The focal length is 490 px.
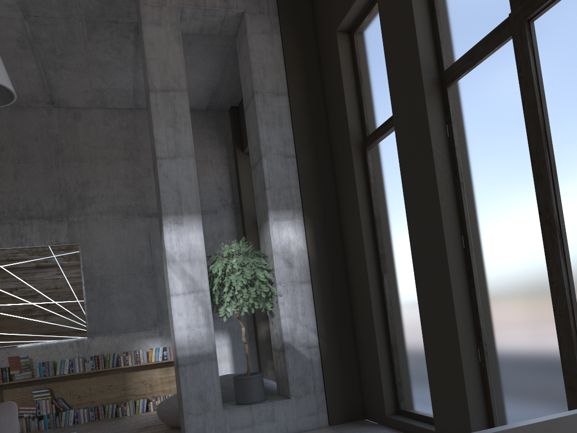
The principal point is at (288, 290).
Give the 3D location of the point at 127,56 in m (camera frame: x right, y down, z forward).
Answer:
(-2.25, -3.27, 6.90)

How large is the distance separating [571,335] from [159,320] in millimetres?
6564

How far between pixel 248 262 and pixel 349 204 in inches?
50.7

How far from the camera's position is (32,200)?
7883 millimetres

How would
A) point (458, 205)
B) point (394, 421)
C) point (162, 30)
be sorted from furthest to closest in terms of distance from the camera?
point (162, 30) → point (394, 421) → point (458, 205)

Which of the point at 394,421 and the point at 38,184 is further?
the point at 38,184

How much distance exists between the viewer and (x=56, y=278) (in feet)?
25.8

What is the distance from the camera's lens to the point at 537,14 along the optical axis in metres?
3.09

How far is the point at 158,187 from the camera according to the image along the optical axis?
5231mm

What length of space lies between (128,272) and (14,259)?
170 cm

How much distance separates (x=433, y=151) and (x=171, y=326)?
10.3ft

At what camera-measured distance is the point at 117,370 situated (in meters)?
8.02

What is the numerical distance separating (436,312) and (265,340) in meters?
4.88

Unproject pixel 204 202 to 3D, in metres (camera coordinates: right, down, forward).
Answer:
(-1.48, -1.56, 8.72)

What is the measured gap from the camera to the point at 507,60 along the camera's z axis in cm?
340

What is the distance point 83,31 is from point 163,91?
1.97 metres

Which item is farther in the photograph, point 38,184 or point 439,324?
point 38,184

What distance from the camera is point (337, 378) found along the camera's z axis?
5.54 meters

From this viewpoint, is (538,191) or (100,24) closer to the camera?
(538,191)

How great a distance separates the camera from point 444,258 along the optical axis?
3940 millimetres

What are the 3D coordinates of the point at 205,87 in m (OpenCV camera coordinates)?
(-1.35, -3.31, 8.05)

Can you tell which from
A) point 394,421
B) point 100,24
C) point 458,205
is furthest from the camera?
point 100,24

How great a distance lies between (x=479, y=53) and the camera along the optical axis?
141 inches
